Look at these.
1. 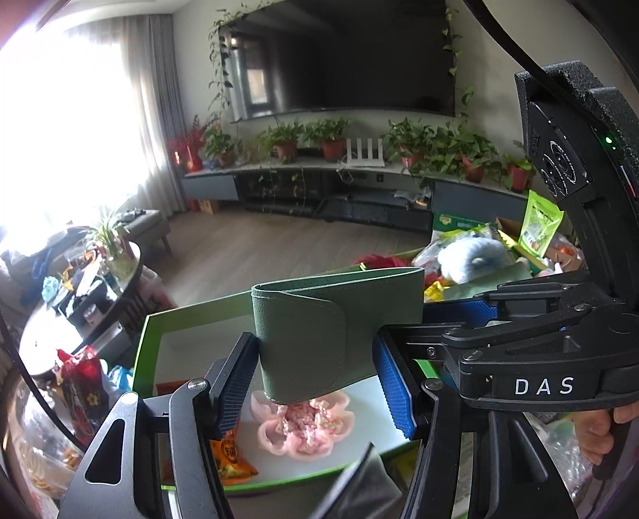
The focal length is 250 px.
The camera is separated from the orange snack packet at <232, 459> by 0.5 feet.
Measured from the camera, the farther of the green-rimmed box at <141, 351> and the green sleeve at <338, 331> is the green-rimmed box.
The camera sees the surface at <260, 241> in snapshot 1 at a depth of 5.1 feet.
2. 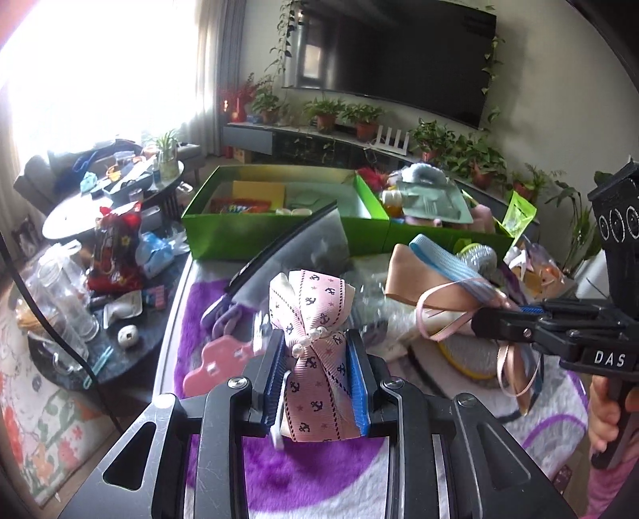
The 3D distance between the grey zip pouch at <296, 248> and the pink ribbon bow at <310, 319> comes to 0.5 feet.
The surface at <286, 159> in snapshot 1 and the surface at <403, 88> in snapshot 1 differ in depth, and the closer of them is the surface at <403, 88> in snapshot 1.
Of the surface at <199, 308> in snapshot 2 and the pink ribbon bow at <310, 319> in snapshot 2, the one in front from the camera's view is the pink ribbon bow at <310, 319> in snapshot 2.
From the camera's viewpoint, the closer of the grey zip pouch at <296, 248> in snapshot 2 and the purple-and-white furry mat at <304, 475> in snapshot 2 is the purple-and-white furry mat.
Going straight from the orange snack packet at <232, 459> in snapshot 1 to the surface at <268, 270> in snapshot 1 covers 3.9 feet.
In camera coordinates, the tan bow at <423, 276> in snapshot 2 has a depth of 0.4 feet.
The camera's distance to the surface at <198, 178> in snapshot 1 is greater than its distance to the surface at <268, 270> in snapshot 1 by 1.7 feet.
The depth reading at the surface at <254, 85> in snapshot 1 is 4.5 feet.
